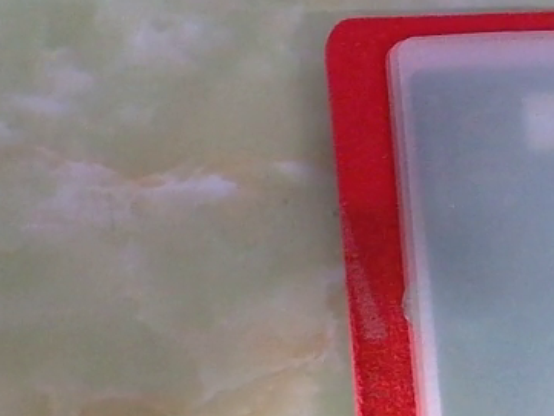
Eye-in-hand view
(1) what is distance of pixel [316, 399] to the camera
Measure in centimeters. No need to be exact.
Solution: Depth: 12 cm.
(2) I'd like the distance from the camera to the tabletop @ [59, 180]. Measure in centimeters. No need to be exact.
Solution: Approximately 12 cm.
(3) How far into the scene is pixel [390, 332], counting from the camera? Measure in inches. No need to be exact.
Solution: I'd estimate 5 in.
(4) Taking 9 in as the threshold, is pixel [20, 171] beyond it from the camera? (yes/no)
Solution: No.
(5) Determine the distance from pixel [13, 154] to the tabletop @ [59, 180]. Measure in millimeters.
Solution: Estimated: 11 mm.
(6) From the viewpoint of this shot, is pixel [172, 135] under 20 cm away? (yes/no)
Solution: Yes.
